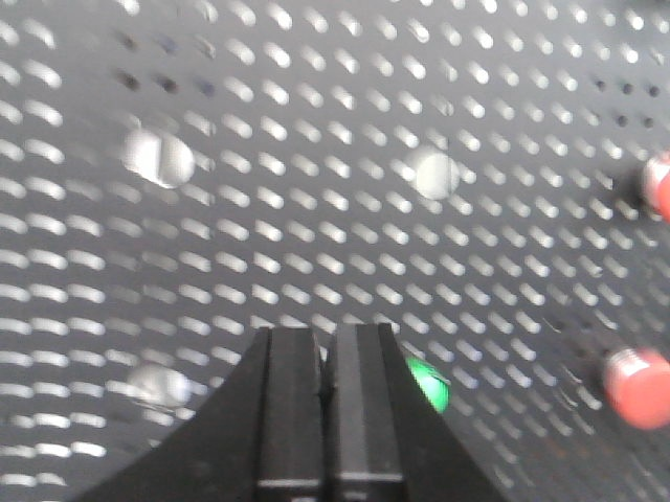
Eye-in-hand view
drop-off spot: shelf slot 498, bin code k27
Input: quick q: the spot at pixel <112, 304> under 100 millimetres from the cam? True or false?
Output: False.
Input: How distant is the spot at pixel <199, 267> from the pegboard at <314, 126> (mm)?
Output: 86 millimetres.
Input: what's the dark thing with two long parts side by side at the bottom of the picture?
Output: it looks like the gripper's own fingers.
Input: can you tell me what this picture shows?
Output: a dark gripper is in front of a grey panel full of small holes, with a few round white or silver, red and green things on it.
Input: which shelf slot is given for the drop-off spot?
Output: shelf slot 498
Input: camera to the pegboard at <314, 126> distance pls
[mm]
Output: 241 millimetres.
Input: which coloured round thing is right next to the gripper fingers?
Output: the green one
